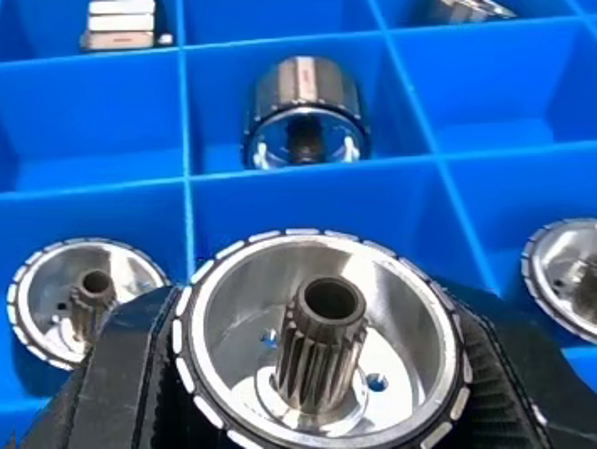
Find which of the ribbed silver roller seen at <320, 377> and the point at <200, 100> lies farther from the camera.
The point at <200, 100>
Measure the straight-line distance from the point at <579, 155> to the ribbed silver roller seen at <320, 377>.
0.11 m
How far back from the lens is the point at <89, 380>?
0.07 m
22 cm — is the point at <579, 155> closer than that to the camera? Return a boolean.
True
